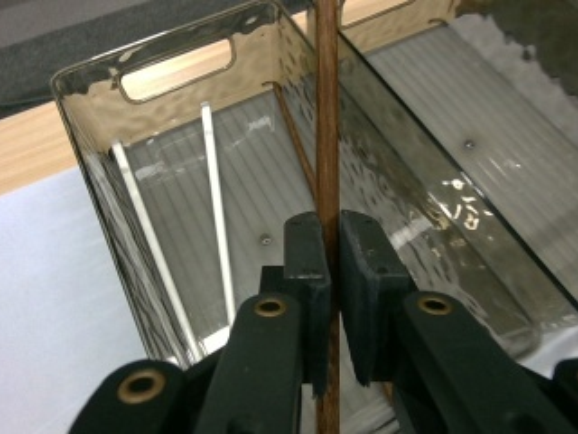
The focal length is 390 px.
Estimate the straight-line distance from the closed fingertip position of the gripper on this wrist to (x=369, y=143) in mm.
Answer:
134

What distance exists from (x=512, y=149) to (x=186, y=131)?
25.3cm

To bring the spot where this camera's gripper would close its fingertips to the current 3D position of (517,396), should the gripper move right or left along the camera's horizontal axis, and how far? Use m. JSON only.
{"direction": "right", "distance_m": 0.017}

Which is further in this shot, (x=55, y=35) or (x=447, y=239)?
(x=55, y=35)

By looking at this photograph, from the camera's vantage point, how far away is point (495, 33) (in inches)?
13.02

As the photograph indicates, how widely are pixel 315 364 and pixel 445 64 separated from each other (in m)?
0.33

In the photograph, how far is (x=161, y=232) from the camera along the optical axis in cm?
27.3

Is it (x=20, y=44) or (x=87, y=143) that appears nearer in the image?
(x=87, y=143)

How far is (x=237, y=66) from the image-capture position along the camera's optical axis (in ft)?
0.99

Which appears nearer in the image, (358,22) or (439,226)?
(439,226)

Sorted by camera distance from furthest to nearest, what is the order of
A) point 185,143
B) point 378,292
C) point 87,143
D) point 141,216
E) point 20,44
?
point 20,44 → point 185,143 → point 141,216 → point 87,143 → point 378,292

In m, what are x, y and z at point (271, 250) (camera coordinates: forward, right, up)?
(0.265, -0.011, -0.023)

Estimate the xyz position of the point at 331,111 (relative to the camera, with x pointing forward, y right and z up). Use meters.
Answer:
(0.089, 0.010, 0.024)

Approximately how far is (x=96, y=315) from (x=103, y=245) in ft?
0.16

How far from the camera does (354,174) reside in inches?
10.68

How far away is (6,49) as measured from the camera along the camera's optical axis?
132.6 cm

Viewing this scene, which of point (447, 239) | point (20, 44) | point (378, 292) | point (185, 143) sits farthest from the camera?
point (20, 44)

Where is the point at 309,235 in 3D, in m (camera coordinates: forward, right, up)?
(0.088, 0.005, -0.004)

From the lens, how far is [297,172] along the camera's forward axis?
29.2 centimetres

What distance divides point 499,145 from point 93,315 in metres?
0.32

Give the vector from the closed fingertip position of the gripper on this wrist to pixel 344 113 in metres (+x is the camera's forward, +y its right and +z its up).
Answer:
(0.131, 0.023, 0.072)

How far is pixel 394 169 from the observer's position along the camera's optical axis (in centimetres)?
22.0

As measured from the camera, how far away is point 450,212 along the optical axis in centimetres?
20.1

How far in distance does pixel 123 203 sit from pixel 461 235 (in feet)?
0.73

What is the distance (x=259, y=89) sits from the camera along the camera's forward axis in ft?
1.07

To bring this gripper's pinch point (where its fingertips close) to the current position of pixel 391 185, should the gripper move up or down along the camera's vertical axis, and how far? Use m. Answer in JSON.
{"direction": "up", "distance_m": 0.026}

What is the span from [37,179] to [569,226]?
402mm
